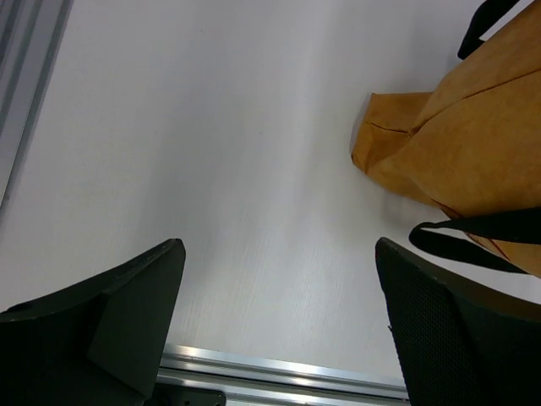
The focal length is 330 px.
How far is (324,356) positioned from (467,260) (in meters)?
0.234

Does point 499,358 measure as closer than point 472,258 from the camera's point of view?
Yes

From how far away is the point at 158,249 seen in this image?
13.0 centimetres

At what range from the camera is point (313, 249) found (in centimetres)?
47.1

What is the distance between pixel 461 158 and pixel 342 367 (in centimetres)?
33.3

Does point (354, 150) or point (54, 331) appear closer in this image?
point (54, 331)

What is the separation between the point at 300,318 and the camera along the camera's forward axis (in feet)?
1.523

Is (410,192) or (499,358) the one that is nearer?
(499,358)

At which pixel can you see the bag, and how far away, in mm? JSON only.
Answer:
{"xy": [456, 152], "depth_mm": 323}

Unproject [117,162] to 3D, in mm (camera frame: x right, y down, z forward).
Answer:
(-201, -52, 419)

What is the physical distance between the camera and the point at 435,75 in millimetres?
518

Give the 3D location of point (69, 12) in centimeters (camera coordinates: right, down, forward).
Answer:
(-26.4, -24.6, 42.0)

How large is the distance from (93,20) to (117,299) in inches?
18.05

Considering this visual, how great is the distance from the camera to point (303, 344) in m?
0.465

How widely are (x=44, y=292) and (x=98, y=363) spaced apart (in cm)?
39.9

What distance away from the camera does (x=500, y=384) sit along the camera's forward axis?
0.065 meters

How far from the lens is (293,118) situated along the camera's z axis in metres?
0.469

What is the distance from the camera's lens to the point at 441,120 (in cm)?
34.4
